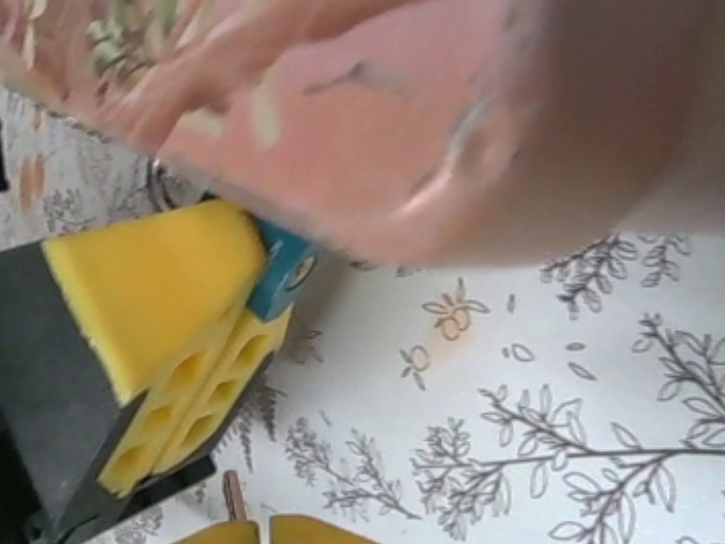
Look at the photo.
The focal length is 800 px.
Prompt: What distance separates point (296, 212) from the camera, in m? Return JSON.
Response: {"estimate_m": 0.066}

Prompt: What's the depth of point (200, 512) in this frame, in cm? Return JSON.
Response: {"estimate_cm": 28.3}

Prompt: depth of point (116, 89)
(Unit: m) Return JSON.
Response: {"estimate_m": 0.099}

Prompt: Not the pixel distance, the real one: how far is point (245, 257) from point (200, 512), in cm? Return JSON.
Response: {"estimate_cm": 16.5}

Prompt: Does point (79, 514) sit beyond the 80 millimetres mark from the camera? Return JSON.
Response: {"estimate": true}

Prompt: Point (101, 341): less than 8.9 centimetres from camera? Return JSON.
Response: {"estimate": false}

